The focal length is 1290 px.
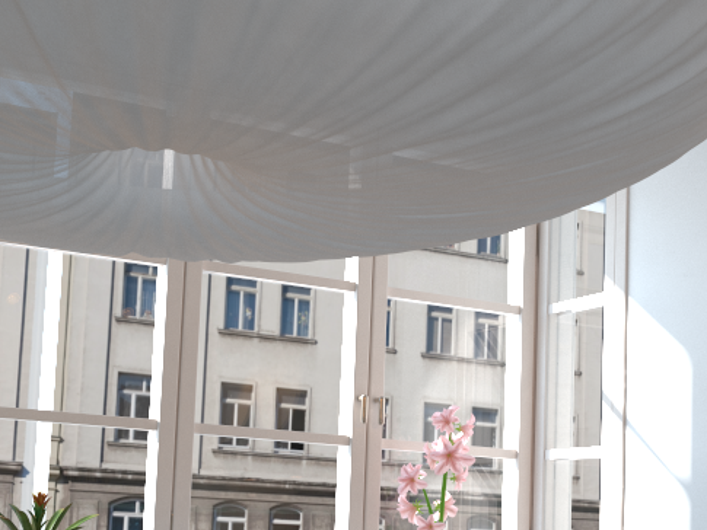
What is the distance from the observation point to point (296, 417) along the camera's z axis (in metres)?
53.6

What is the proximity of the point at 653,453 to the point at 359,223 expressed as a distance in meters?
2.67

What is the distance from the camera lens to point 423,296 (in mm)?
4574

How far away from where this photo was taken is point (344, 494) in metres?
18.7

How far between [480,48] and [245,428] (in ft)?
10.00

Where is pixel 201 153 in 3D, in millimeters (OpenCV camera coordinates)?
(-173, -126, 1489)

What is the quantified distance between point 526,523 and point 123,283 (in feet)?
168

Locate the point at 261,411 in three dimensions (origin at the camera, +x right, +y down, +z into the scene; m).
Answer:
(-3.86, 6.14, 53.70)

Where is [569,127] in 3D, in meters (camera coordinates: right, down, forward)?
(0.23, -0.15, 1.42)

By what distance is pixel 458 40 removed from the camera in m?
1.21

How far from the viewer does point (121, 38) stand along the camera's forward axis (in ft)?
3.87

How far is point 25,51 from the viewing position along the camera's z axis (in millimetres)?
1206

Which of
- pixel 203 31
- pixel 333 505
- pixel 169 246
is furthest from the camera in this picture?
pixel 333 505

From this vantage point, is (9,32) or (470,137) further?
(470,137)

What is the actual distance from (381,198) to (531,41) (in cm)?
41

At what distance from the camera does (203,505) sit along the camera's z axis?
52.7 metres

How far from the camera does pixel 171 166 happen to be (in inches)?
67.3

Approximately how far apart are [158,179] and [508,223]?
0.48 meters

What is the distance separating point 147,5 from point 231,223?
2.18 feet

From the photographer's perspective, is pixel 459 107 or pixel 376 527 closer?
pixel 459 107

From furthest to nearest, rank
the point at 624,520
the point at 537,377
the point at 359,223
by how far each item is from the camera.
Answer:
the point at 537,377
the point at 624,520
the point at 359,223

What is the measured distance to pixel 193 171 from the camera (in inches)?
67.4

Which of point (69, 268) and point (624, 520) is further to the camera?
point (69, 268)
